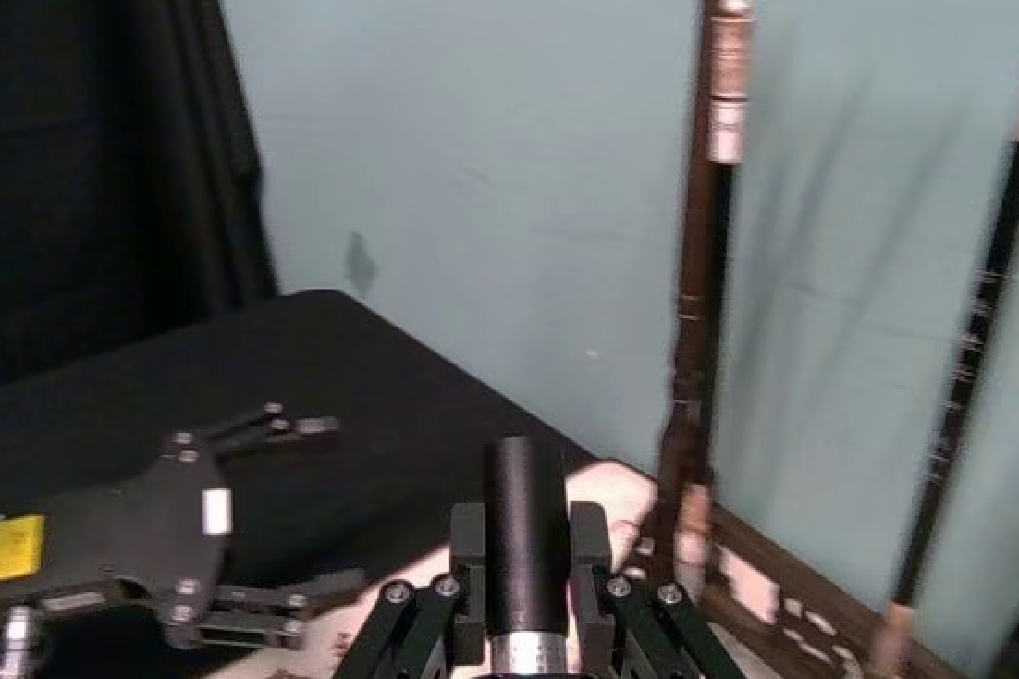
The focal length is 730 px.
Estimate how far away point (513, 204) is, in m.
0.530
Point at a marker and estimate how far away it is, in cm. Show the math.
Pixel: (529, 539)
Opposite edges: (487, 557), (568, 555)
Size in the image = √((568 - 487)² + (557 - 555)²) = 81 px
Physical size ≈ 1.7 cm
Distance from the camera = focal length · physical size / size in the image = 730 · 1.7 / 81 = 15.3 cm
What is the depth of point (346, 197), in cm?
73.4
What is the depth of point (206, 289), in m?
0.909
